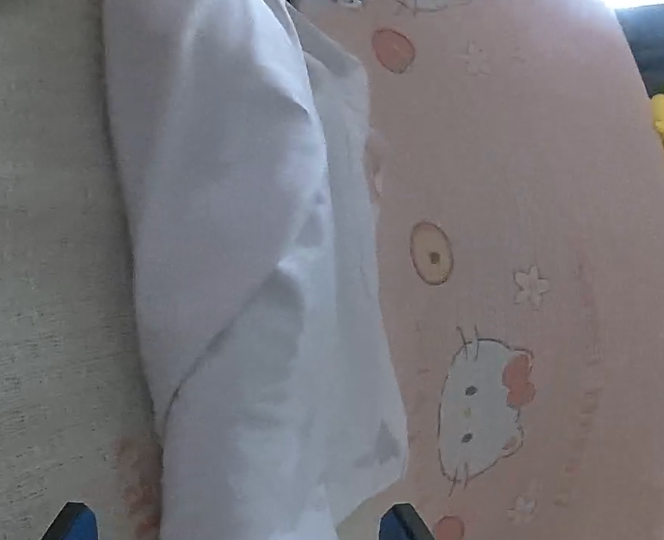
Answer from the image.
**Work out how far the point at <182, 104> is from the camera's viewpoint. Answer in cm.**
14.8

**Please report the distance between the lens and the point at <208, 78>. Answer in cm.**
15.0

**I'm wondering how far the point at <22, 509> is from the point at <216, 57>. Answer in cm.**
16.2

